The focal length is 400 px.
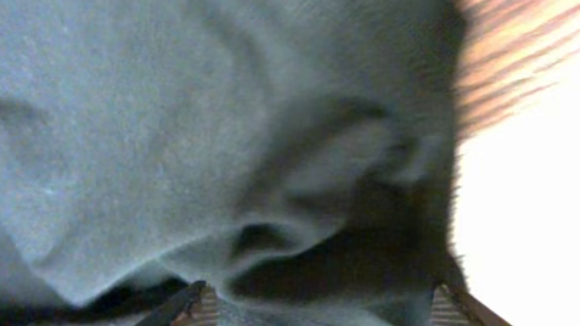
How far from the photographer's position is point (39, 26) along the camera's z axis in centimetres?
11.9

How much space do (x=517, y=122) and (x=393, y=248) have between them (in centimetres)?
5.4

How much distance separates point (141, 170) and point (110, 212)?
0.079ft

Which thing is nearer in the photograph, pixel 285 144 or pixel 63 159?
pixel 285 144

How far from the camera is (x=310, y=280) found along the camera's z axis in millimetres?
133

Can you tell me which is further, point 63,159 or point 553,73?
point 63,159

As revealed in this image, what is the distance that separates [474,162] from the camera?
0.364 ft

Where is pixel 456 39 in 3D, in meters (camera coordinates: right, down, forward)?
(0.043, -0.031, 0.097)

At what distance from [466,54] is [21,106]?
0.452ft

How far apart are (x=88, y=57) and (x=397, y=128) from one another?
3.63 inches

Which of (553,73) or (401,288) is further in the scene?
(401,288)

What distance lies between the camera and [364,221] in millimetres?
126

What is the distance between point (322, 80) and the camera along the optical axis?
10.6 cm

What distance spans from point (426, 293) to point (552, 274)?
42 mm

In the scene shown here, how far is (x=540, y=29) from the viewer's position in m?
0.090

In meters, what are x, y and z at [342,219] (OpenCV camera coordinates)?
(0.017, 0.018, 0.126)

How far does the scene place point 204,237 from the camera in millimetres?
138

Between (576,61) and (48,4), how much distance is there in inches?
5.57

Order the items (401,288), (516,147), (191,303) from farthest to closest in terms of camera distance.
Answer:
(401,288) → (516,147) → (191,303)

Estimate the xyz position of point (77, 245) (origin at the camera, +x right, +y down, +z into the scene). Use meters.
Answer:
(-0.080, 0.031, 0.156)

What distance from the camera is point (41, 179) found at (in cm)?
14.7

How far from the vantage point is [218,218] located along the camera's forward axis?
13.2 centimetres

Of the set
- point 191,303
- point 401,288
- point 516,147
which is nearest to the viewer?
point 191,303
